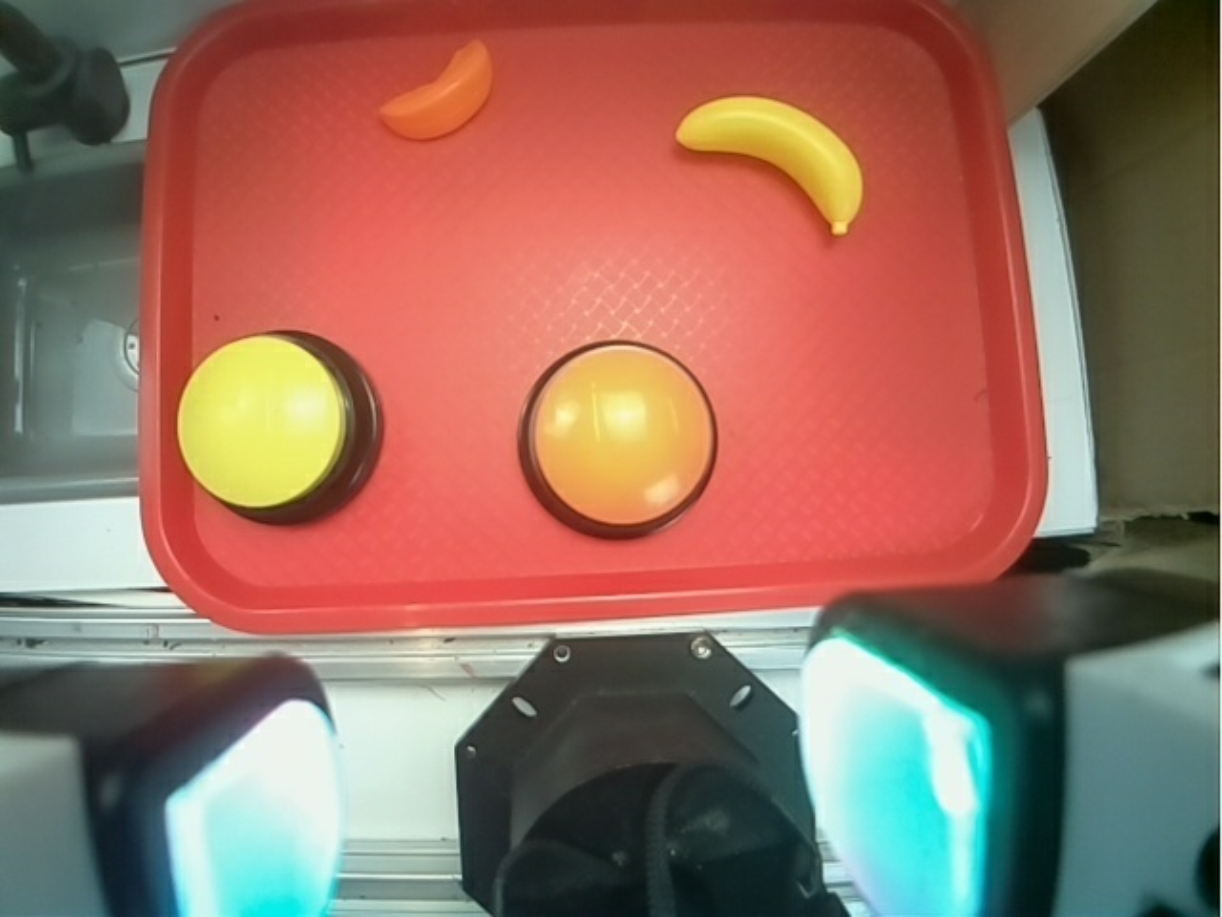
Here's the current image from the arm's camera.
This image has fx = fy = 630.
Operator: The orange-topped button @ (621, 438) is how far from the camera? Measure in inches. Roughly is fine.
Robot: ~11 in.
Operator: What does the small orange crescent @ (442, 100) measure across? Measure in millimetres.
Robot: ~26 mm.
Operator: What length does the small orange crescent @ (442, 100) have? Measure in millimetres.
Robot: ~60 mm.
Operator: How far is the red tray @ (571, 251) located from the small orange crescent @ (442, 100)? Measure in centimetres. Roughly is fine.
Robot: ~10 cm.
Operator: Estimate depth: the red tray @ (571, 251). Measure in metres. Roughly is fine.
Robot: ~0.32 m.
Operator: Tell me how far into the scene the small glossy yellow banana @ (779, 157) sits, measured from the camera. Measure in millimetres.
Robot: ~305 mm.
